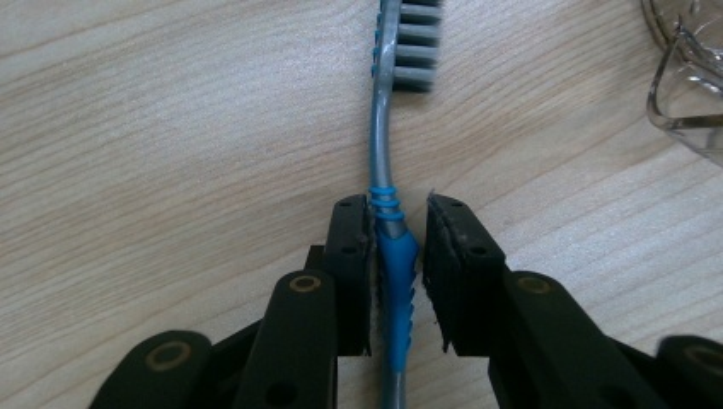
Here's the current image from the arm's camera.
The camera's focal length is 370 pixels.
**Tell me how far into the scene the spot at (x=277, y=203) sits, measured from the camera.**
roughly 111 mm

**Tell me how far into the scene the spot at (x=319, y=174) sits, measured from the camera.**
roughly 110 mm

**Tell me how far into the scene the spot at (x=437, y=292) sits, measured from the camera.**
roughly 84 mm

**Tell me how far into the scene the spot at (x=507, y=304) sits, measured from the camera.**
roughly 66 mm

